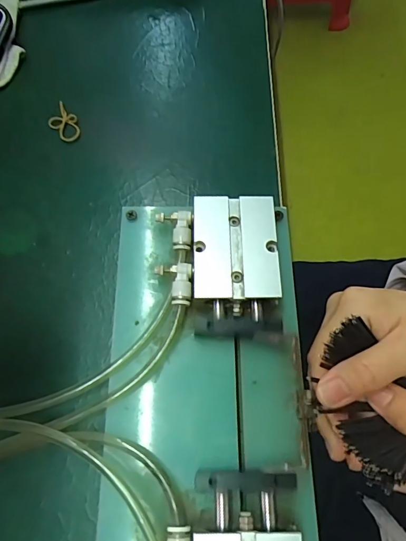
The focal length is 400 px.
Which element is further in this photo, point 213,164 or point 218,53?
point 218,53

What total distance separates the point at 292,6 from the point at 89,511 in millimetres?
1507

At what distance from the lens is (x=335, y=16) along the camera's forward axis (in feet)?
4.453

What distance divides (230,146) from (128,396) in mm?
206

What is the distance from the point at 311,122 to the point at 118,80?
3.950 feet

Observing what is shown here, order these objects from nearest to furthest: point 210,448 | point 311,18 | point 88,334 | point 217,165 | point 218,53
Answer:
point 210,448
point 88,334
point 217,165
point 218,53
point 311,18

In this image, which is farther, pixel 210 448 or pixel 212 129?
pixel 212 129

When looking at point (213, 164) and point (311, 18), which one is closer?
point (213, 164)

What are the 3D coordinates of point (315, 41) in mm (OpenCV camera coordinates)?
(412, -836, 1447)

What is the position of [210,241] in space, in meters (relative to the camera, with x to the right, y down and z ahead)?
(0.005, -0.019, 0.257)

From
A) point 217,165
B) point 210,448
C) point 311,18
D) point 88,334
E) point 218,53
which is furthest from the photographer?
point 311,18

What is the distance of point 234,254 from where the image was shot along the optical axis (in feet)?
0.840

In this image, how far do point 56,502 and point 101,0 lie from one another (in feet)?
1.386

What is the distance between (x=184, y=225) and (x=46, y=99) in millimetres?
182

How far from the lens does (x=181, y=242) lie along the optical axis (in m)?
0.266

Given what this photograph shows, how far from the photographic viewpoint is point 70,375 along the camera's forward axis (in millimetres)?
262

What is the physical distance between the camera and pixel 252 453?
0.229 meters

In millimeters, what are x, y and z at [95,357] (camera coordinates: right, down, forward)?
(-72, 58, 265)

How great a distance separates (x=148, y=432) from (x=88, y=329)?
82 mm

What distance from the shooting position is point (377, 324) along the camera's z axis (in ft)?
0.734

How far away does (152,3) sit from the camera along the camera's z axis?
379 mm

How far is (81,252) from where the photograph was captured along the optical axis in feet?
0.956

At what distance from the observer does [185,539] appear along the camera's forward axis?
0.204m
